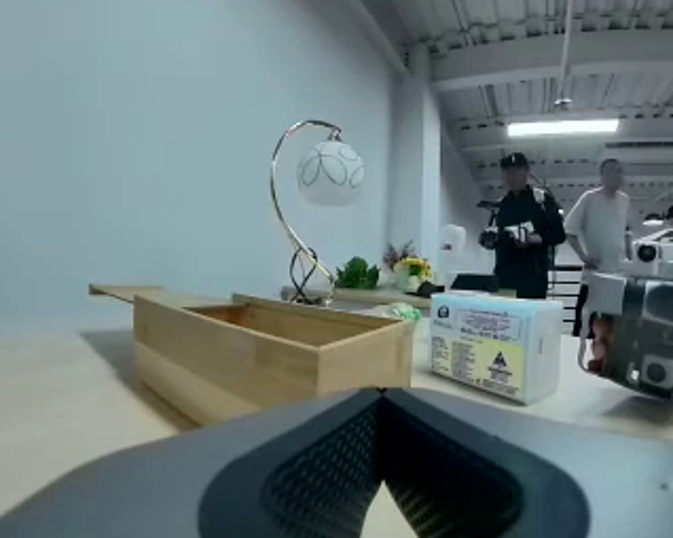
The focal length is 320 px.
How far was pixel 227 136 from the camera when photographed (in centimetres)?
122.8

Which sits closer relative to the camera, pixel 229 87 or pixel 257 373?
pixel 257 373

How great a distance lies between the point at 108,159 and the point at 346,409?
1.117 meters

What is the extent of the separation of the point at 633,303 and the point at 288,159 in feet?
5.046

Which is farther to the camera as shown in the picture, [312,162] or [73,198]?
[73,198]

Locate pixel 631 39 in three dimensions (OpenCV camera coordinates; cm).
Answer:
(248.2, -193.3, 163.9)

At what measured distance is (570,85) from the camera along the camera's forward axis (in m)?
2.597

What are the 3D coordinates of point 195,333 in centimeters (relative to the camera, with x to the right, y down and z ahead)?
(-10.1, 4.7, 22.2)

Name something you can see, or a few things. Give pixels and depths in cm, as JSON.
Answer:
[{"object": "pack", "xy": [496, 342], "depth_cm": 28.3}, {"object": "box", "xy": [252, 346], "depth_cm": 18.3}]

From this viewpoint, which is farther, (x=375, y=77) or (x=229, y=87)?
(x=375, y=77)

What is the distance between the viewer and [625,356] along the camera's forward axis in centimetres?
19.0

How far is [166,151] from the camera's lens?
3.356ft

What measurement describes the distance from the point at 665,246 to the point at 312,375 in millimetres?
289

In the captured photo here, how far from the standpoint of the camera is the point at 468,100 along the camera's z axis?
3252mm

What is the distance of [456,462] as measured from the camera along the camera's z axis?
0.071 metres

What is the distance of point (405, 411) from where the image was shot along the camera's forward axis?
94mm

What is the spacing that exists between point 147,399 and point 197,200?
1.028 m

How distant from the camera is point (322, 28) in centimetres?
164.4
